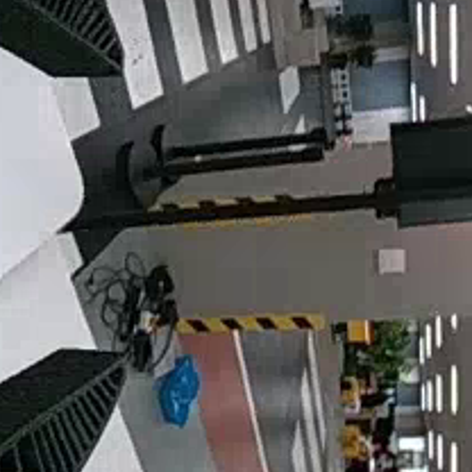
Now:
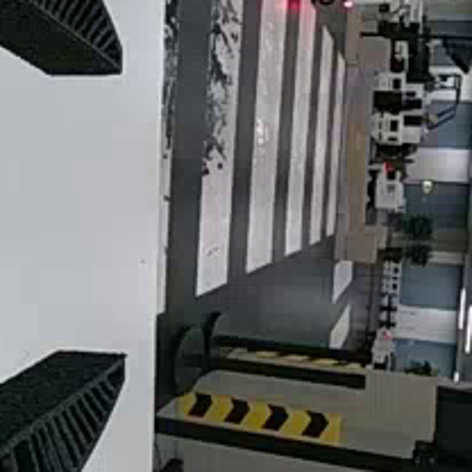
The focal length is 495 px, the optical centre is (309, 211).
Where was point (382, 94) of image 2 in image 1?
out of view
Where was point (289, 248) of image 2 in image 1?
[224, 56]
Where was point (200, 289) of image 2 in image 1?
[136, 102]
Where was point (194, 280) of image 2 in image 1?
[125, 93]
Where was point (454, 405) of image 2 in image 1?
[408, 134]
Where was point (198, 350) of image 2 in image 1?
[151, 163]
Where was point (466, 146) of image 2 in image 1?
out of view
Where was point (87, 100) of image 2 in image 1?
out of view
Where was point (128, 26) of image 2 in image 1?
out of view
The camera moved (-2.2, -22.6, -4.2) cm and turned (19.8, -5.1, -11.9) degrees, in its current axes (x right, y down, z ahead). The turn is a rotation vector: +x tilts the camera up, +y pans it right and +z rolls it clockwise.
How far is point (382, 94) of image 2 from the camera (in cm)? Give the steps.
In image 1: out of view, so can't triangulate
Depth ≈ 893.0 cm
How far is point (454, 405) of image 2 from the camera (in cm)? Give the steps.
In image 1: (408, 134)
Lens distortion: small
With the camera's turn undone = (408, 134) rotated by (-19.8, 5.1, 11.9) degrees = (453, 334)
Shift in y = 334 - 405 = -71 px
Pixels from centre = 334 - 211 = 123 px
Depth = (focal length × move down - pixels from centre × move ahead) / shift = (495 × (-22.6) - 123 × (-4.2)) / (-71) = (-11187 - (-516.6)) / (-71) = -10670.4 / (-71) = 150.3 cm
